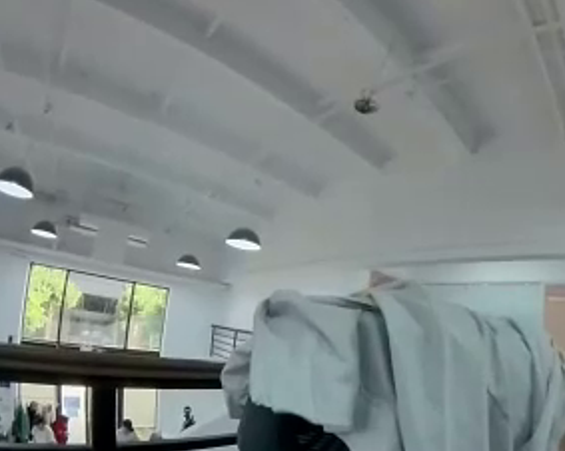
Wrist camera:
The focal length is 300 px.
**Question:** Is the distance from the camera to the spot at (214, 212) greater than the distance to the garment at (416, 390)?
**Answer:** yes

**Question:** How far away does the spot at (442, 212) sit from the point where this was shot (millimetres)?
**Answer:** 3357 millimetres

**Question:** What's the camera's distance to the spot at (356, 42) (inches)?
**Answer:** 108.0 inches

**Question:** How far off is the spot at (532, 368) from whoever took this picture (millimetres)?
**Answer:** 169 millimetres

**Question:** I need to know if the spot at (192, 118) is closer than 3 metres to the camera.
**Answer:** no

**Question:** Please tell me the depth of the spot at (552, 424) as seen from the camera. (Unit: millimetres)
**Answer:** 138 millimetres

